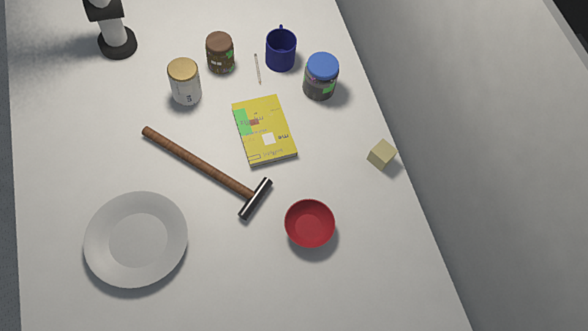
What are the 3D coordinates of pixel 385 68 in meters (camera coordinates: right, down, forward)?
(0.313, -0.333, 1.622)

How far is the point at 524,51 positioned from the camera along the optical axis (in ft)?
3.120

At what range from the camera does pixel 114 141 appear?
1.162 m

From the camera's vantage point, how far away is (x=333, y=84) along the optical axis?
1.210 meters

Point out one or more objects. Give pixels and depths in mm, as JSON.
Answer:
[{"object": "jar", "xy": [320, 76], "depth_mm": 1165}, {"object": "block", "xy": [382, 154], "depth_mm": 1150}, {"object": "mug", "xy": [281, 44], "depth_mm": 1304}, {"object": "bowl", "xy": [309, 222], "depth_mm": 1107}]

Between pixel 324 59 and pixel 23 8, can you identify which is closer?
pixel 324 59

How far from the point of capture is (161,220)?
1081mm

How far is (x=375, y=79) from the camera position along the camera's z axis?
172.3cm

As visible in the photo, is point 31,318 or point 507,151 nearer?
point 31,318

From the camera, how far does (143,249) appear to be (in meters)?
1.050

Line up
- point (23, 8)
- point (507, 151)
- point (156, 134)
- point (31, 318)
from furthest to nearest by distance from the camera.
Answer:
point (23, 8), point (156, 134), point (507, 151), point (31, 318)

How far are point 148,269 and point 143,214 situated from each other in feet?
0.427

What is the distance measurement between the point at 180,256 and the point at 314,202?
322 mm

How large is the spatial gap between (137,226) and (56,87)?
0.440 metres

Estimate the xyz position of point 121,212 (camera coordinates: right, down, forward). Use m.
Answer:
(-0.389, 0.104, 1.077)

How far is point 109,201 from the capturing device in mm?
1071

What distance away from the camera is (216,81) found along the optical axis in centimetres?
126.2

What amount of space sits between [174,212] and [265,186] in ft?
0.698
